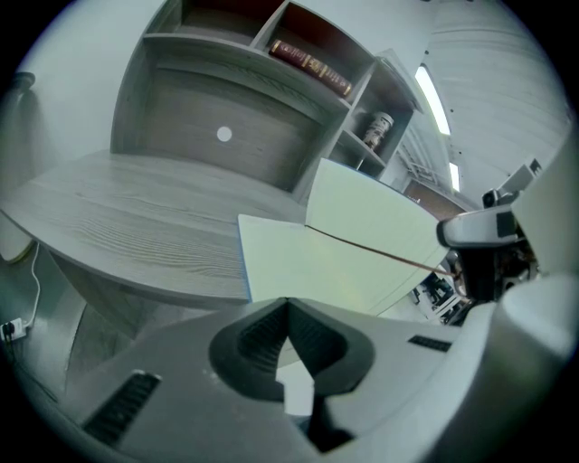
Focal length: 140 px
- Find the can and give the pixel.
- (380, 131)
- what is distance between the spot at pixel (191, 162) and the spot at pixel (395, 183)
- roughly 548.8 cm
